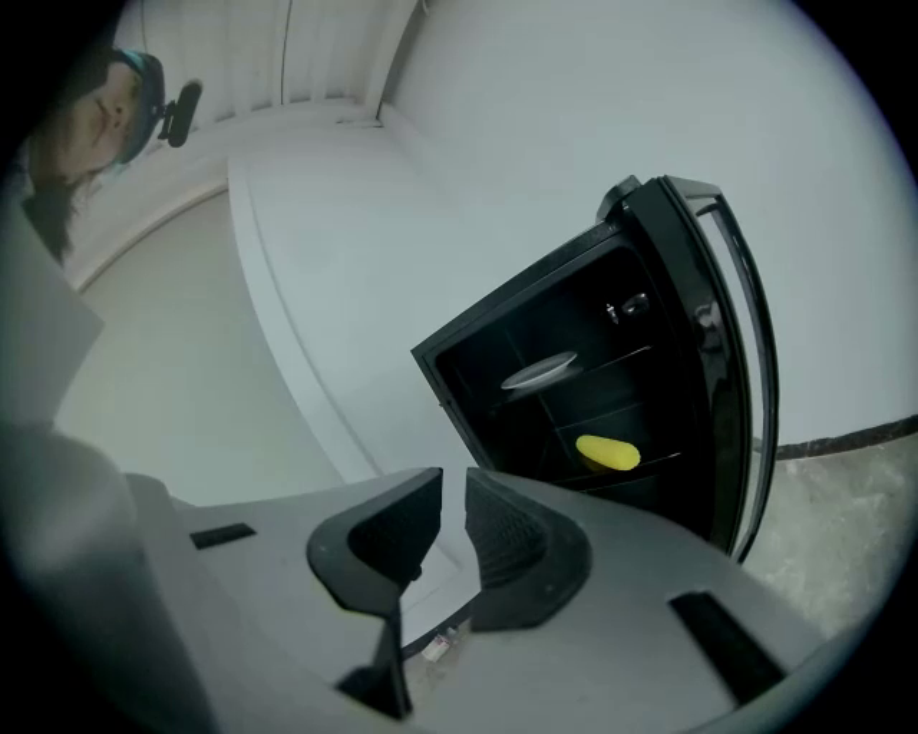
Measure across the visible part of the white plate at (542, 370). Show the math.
Actual span: about 16.1 cm
Edges: (503, 388), (576, 357)
Span in pixels = sqrt((576 - 503)^2 + (388 - 357)^2) = 79 px
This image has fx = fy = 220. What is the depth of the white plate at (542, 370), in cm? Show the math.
Depth = focal length * actual span / span in pixels = 220 * 16.1 / 79 = 44.8 cm
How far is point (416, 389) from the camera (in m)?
0.76
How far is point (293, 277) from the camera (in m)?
0.63
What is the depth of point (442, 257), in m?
0.85
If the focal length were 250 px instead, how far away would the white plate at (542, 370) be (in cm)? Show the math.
Depth = focal length * actual span / span in pixels = 250 * 16.1 / 79 = 50.9 cm
